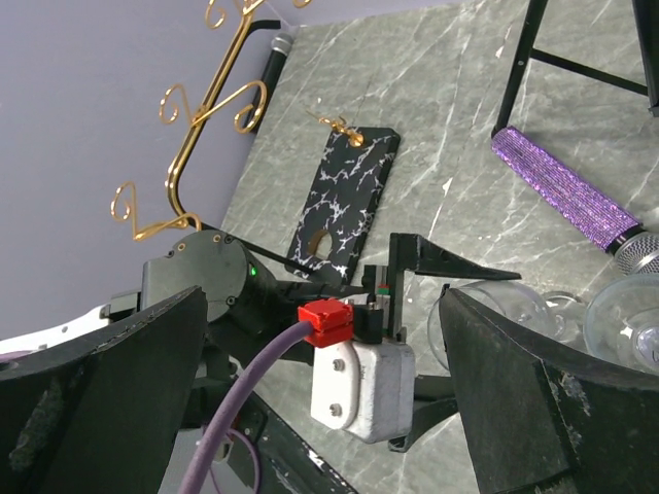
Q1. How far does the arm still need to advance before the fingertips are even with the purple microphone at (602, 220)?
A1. 0.185 m.

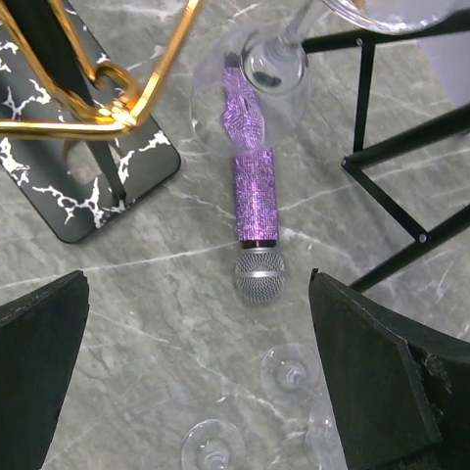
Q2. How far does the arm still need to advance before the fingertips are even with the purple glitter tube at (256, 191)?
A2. 0.192 m.

